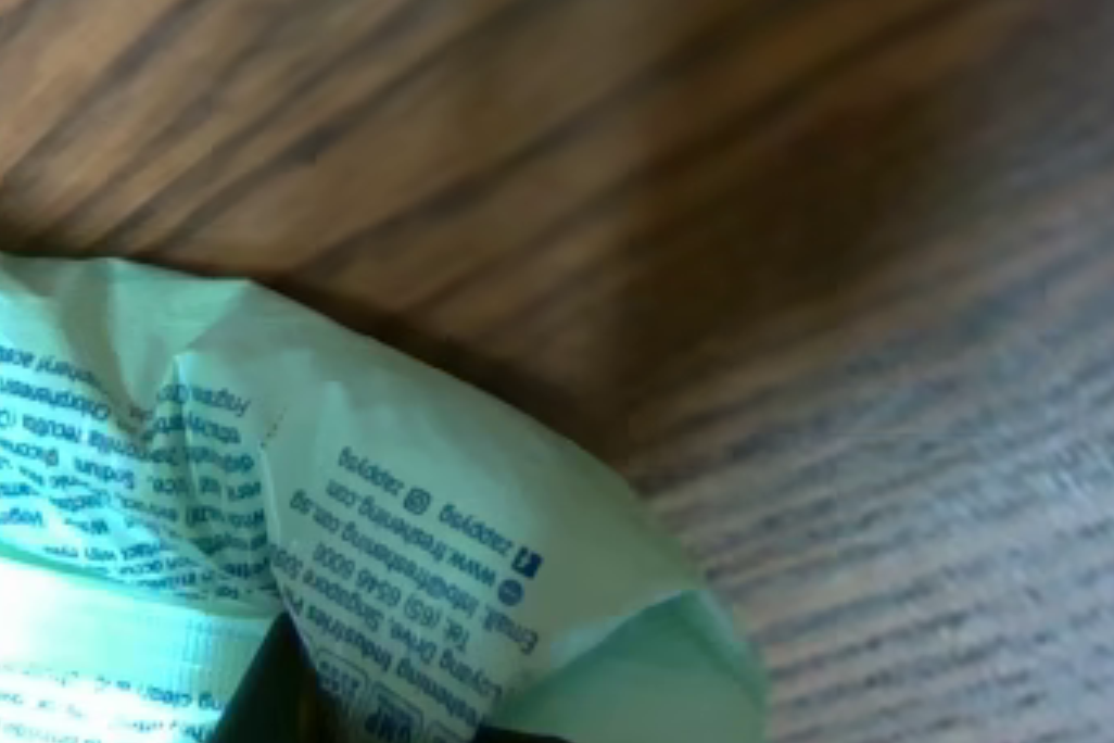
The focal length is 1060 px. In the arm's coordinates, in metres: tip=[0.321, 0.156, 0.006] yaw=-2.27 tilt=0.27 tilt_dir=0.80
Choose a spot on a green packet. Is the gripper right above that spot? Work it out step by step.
Green packet: pixel (4, 470)
Spot straight below the gripper: (408, 673)
Gap right in the picture ~ -0.040 m
Gap up in the picture ~ 0.015 m
Picture right, in the arm's axes = (cos(yaw), sin(yaw)) = (cos(-2.27), sin(-2.27)) = (-0.644, -0.765)
Picture up, in the arm's axes = (-sin(yaw), cos(yaw)) = (0.765, -0.644)
Move = gap right * picture right + gap up * picture up = -0.040 * (-0.644, -0.765) + 0.015 * (0.765, -0.644) = (0.037, 0.021) m
Target = tip + move = (0.321, 0.156) + (0.037, 0.021) = (0.358, 0.177) m
Length of the move = sqrt(0.037**2 + 0.021**2) = 0.043 m
Lined up (within 0.02 m)? 0.043 >= 0.02, so no
